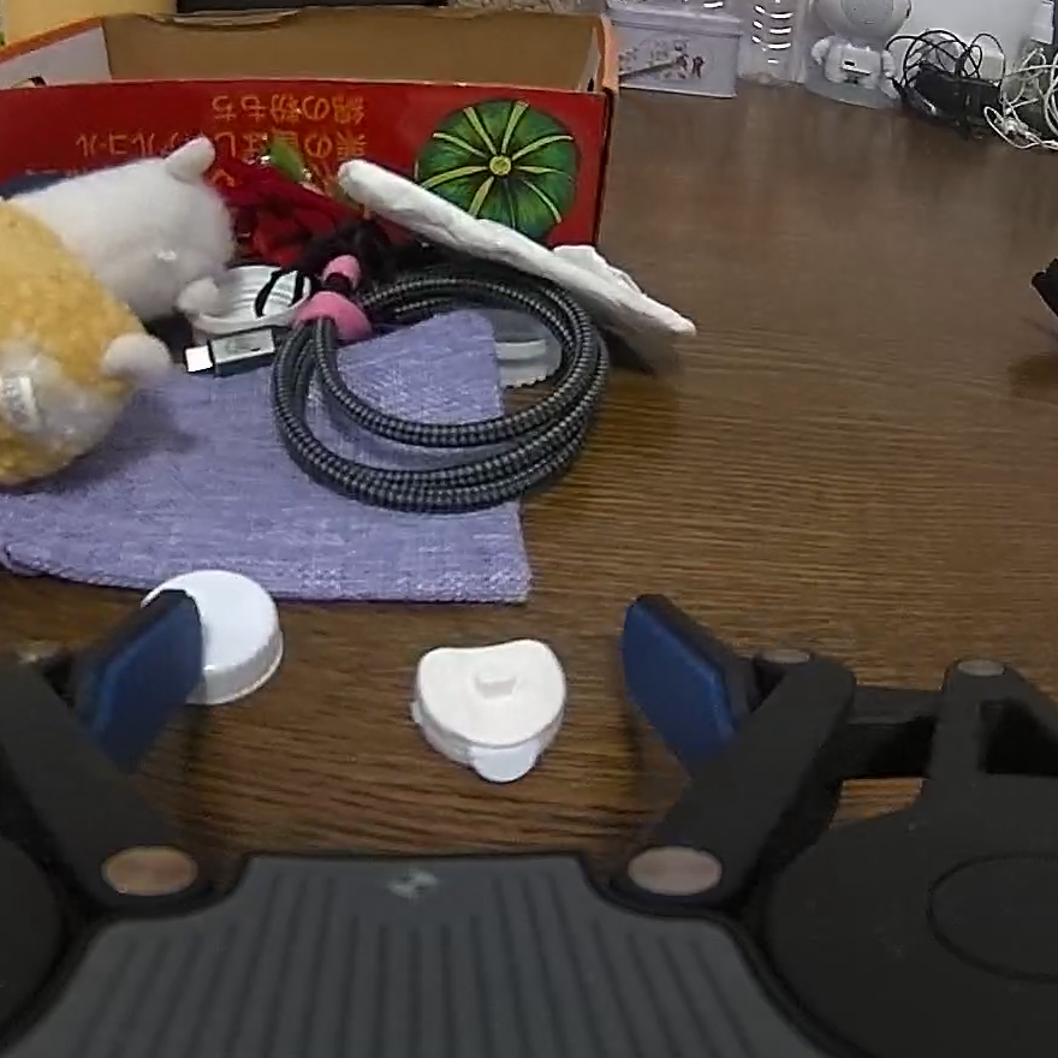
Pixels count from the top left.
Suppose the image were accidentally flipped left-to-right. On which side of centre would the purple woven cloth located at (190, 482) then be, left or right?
right

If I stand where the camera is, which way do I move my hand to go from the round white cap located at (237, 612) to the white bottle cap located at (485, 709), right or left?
right

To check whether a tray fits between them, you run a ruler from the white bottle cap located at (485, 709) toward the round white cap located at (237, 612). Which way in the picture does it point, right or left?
left

